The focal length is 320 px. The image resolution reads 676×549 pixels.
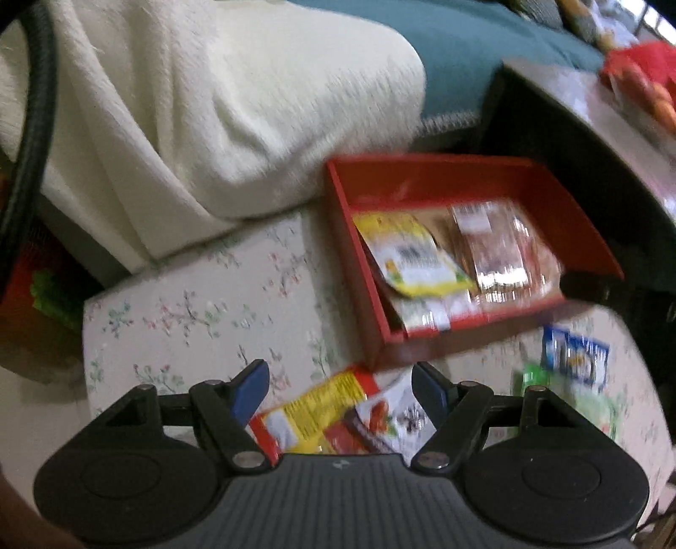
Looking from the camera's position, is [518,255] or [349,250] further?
[518,255]

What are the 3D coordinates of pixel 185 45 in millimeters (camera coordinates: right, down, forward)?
(-102, -163, 140)

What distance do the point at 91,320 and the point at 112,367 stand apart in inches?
2.65

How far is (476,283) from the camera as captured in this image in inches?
11.20

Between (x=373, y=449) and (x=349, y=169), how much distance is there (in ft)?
0.804

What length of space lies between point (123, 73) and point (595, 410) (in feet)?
1.538

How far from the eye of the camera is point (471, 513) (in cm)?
4.2

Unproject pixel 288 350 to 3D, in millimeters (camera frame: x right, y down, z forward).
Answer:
(-42, 47, 251)

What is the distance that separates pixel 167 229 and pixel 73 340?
216 mm

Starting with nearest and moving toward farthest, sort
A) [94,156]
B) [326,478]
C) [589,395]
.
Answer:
[326,478]
[94,156]
[589,395]

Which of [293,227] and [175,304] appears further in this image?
[293,227]

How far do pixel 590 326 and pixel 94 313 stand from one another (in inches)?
21.64

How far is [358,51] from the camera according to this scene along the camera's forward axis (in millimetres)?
227

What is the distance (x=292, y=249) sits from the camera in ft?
0.998

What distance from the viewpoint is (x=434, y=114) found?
30.3 cm

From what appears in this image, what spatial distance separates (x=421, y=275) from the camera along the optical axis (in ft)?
0.738

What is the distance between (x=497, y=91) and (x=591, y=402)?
1.307ft

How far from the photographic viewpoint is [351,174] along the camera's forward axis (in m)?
0.294

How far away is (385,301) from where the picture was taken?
8.59 inches

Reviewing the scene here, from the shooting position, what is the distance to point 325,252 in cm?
30.4

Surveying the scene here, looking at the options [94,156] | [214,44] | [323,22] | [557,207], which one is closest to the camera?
[94,156]

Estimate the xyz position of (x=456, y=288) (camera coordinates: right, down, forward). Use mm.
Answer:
(84, -3, 218)
